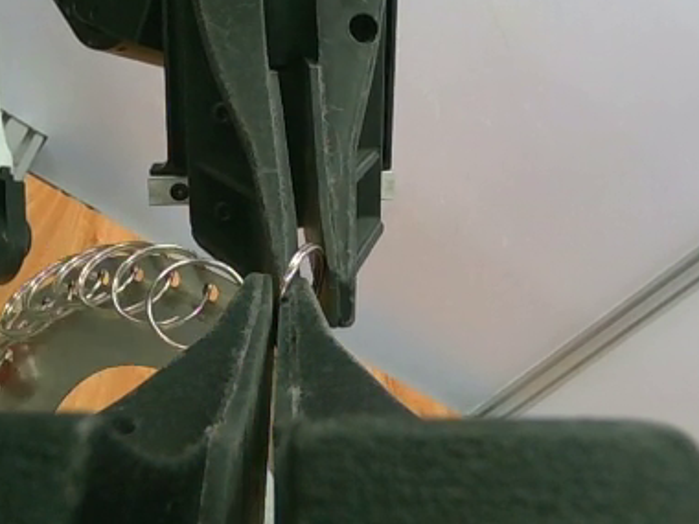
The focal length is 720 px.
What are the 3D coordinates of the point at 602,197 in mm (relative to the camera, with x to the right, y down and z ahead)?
(300, -78, 864)

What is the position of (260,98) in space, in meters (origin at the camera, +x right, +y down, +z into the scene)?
(-0.022, -0.041, 0.174)

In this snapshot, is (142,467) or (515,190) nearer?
(142,467)

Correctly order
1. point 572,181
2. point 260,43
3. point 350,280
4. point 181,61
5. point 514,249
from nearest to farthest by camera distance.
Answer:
point 350,280
point 260,43
point 181,61
point 572,181
point 514,249

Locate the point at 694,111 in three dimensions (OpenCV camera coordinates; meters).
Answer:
(0.383, -0.168, 0.801)

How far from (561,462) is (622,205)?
900 mm

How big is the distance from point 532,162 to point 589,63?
0.127 m

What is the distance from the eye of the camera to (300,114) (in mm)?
187

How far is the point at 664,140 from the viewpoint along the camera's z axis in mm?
822

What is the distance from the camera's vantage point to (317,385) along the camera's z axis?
90 mm

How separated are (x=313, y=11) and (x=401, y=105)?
0.584 m

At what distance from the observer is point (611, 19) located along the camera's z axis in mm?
725

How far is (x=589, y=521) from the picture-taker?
32 mm

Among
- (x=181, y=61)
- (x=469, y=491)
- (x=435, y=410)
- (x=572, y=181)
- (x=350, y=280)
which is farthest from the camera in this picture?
(x=435, y=410)

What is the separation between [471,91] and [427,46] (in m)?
0.073

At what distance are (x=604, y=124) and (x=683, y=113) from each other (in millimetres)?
88

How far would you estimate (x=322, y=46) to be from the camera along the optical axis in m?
0.181

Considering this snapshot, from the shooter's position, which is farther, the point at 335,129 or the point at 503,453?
the point at 335,129

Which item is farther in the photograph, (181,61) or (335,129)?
(181,61)

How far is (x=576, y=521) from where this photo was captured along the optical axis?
0.107 feet

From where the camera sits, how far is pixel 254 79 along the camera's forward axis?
0.176 meters

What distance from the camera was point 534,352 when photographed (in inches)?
40.01

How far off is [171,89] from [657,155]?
747 millimetres
